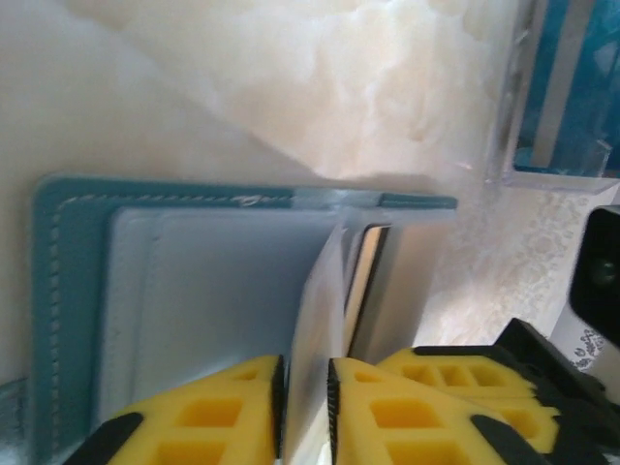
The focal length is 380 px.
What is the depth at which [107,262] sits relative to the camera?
7.5 centimetres

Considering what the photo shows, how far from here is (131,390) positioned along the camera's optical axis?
0.088 metres

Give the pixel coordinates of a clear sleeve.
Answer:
(313, 321)

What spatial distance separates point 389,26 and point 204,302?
9.4 cm

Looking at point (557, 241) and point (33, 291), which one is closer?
point (33, 291)

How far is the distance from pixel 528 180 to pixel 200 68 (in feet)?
0.583

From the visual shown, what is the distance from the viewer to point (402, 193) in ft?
0.486

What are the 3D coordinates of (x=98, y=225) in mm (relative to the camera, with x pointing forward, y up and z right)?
(73, 2, -39)

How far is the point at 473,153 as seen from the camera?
0.180m

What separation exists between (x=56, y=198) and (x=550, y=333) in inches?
28.47

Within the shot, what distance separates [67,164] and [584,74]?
7.62 inches

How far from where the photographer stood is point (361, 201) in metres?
0.129

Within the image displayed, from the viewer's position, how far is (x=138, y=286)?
8.1 cm

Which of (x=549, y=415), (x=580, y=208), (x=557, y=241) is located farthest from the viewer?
(x=580, y=208)

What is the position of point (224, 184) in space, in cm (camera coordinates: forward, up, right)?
(9.1, 1.2, -1.9)

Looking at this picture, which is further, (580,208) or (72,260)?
(580,208)

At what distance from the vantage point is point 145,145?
75 mm

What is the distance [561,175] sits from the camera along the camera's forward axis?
0.599ft
